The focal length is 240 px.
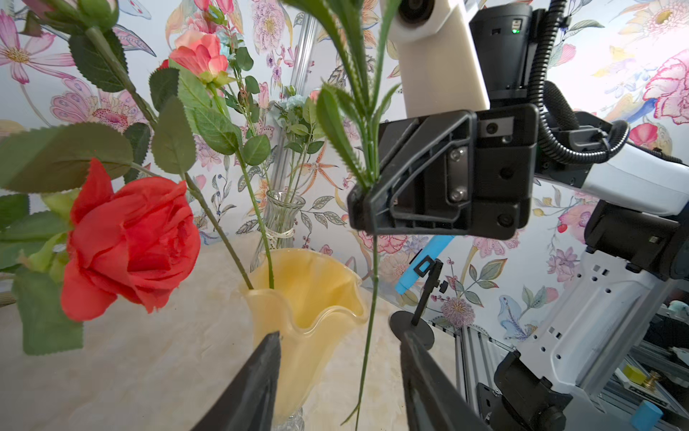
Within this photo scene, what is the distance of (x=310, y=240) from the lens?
895mm

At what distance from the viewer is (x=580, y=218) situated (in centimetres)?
59.3

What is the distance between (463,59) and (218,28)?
61.6 cm

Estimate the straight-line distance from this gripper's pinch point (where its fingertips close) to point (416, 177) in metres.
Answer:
0.089

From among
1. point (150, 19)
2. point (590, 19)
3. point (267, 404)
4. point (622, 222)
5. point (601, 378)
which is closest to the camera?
point (267, 404)

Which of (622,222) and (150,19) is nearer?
(622,222)

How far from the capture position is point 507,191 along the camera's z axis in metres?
0.135

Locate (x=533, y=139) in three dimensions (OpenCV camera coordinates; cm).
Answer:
(10.1, -3.5, 12.7)

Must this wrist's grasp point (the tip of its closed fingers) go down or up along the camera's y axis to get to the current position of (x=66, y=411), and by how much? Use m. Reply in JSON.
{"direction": "down", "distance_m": 0.177}

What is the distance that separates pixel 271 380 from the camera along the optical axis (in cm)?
8.2

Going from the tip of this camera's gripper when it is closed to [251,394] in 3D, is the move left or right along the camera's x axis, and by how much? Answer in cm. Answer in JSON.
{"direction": "left", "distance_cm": 2.5}

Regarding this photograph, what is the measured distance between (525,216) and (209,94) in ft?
1.183

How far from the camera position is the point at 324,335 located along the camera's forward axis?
0.796ft

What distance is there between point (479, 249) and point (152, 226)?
74.8 centimetres

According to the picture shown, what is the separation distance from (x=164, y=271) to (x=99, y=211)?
44 millimetres

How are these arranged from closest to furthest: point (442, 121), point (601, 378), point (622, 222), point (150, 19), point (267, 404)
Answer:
point (267, 404), point (442, 121), point (622, 222), point (601, 378), point (150, 19)

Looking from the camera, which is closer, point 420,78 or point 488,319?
point 420,78

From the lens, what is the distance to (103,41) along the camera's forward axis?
15.4 centimetres

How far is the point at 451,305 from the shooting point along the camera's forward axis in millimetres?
732

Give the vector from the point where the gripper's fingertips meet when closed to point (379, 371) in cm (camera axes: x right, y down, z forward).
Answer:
(7.5, 24.8, 38.1)

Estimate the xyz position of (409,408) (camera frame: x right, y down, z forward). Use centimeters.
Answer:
(2.4, 6.5, 8.4)

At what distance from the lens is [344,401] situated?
402 mm

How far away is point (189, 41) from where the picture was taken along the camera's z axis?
296mm

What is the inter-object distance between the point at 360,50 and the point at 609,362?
0.490 metres

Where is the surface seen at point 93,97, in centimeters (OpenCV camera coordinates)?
(-40.9, -17.5, 39.8)

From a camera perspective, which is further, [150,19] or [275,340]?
[150,19]

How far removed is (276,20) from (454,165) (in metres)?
0.762
